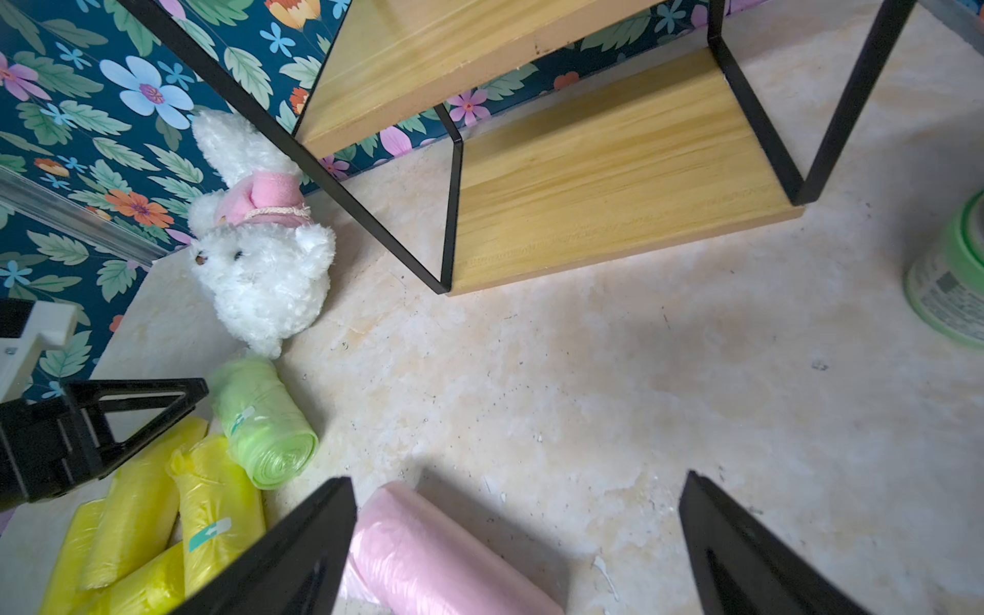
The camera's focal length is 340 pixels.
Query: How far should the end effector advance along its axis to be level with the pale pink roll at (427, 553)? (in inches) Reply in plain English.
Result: The remaining forward travel before the fingers are even with the pale pink roll at (427, 553) is 2.2 inches.
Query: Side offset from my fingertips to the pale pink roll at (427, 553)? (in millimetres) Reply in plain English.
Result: The left-right offset of the pale pink roll at (427, 553) with respect to the end effector is 52 millimetres left.
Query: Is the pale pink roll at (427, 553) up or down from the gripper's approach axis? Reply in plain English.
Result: In the gripper's own frame, the vertical direction toward the pale pink roll at (427, 553) is down.
